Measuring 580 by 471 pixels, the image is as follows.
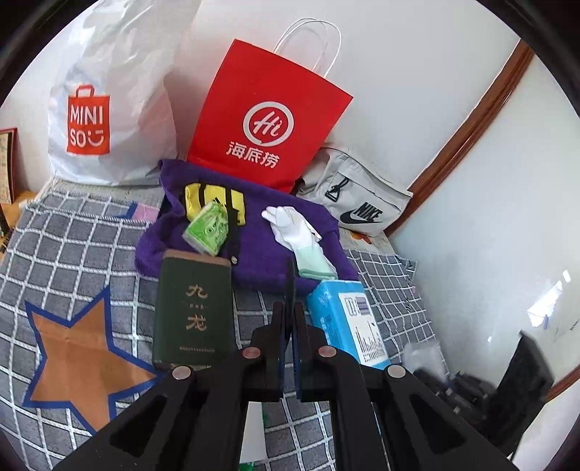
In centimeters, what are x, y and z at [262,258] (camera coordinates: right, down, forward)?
(-4.3, 3.7, 35.1)

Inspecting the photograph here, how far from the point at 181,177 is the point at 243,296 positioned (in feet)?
0.710

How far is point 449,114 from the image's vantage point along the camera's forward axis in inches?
20.10

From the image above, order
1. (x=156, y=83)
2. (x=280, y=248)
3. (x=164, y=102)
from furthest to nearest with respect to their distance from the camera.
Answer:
1. (x=280, y=248)
2. (x=164, y=102)
3. (x=156, y=83)

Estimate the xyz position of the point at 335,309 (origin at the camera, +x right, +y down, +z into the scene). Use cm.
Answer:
(6.1, 9.9, 28.4)

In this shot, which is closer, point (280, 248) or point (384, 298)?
point (280, 248)

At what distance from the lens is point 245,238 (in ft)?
1.176

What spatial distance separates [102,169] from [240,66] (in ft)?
0.831

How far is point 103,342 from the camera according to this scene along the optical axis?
0.498 ft

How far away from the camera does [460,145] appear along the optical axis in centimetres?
55.7

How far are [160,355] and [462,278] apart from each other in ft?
2.550

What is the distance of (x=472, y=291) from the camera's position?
509 mm

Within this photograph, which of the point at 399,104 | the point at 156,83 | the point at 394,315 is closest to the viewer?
the point at 156,83

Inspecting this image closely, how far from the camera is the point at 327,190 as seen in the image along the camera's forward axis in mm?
492

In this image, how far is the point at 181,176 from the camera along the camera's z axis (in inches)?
12.91

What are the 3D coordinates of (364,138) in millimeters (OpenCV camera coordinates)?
(204, -267, 546)

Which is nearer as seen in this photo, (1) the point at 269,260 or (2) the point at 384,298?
(1) the point at 269,260

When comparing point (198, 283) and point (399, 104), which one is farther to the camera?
point (399, 104)

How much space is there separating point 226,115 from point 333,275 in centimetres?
31.6

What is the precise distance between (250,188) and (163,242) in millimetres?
214

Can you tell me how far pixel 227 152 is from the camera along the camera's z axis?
368 millimetres

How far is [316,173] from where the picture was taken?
0.482 metres

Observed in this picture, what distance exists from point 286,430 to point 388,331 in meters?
0.278
